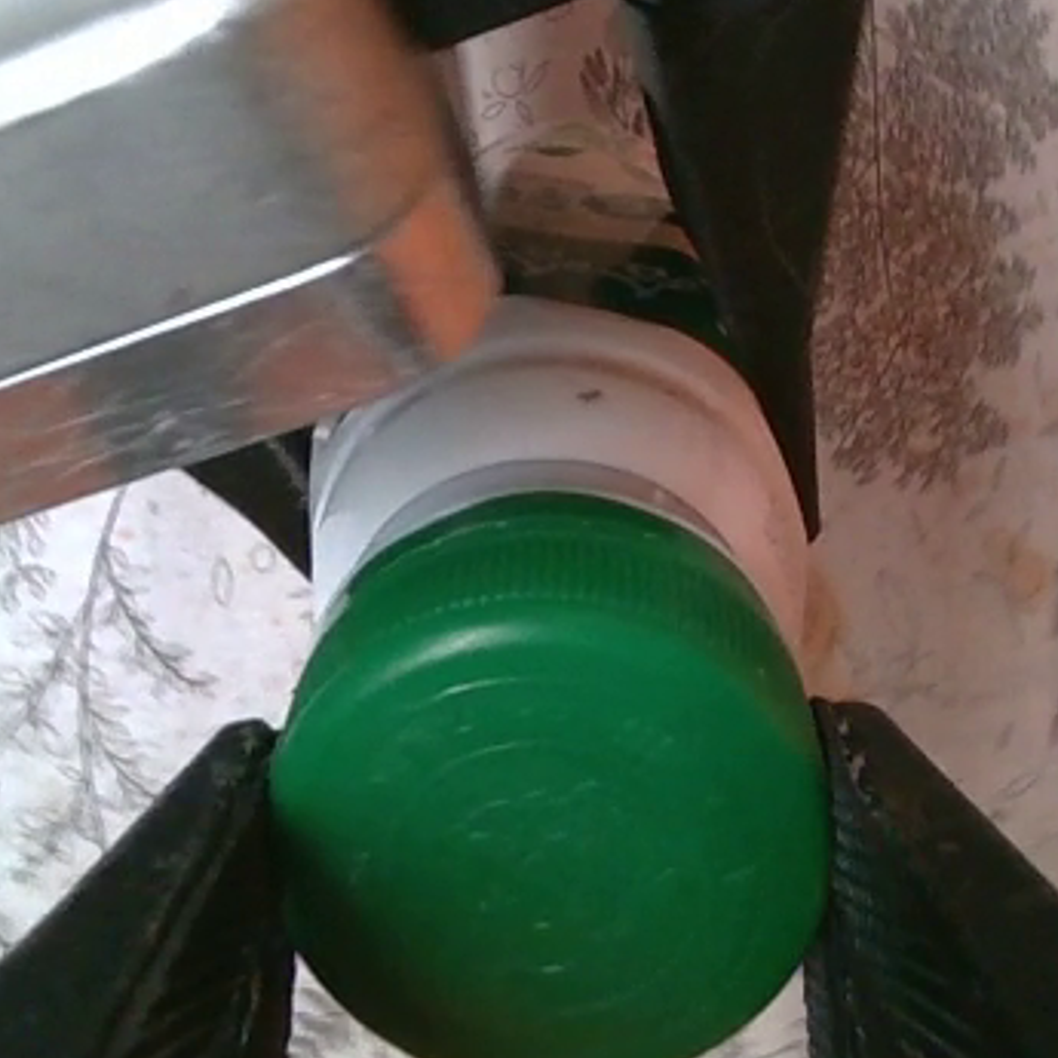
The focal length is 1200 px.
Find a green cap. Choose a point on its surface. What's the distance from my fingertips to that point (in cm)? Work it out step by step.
Where the fingertips would meet: at (538, 773), depth ≈ 9.6 cm
Green cap: at (547, 774), depth ≈ 7.5 cm
Forward = object depth − fingertip depth = 7.5 − 9.6 = -2.1 cm
Right of the fingertips ≈ 0.0 cm
Down from the fingertips ≈ -0.7 cm
Total distance = √(forward² + right² + down²) = √((-2.1)² + 0.0² + (-0.7)²) = 2.2 cm
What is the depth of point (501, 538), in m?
0.081
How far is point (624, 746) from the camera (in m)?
0.074
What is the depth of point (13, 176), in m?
0.053
